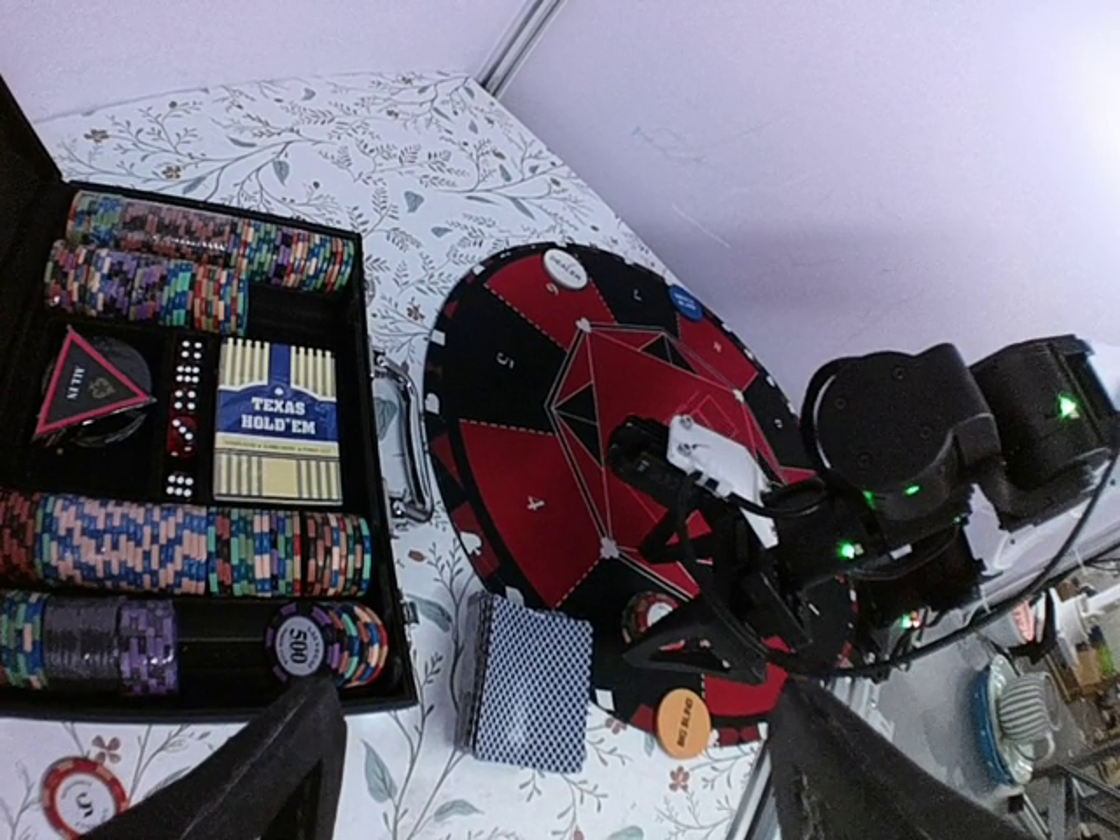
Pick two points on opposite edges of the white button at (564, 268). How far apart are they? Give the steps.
Real size ≈ 4.7 cm
Edges: (547, 252), (582, 286)
Size in pixels = √((582 − 547)² + (286 − 252)²) = 49 px
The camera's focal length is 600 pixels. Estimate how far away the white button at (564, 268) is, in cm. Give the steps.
Depth = focal length × real size ÷ size in pixels = 600 × 4.7 ÷ 49 = 57.6 cm
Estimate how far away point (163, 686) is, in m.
0.18
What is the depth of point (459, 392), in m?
0.40
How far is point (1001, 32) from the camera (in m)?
0.41
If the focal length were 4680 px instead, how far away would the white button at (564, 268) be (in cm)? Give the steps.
Depth = focal length × real size ÷ size in pixels = 4680 × 4.7 ÷ 49 = 448.9 cm
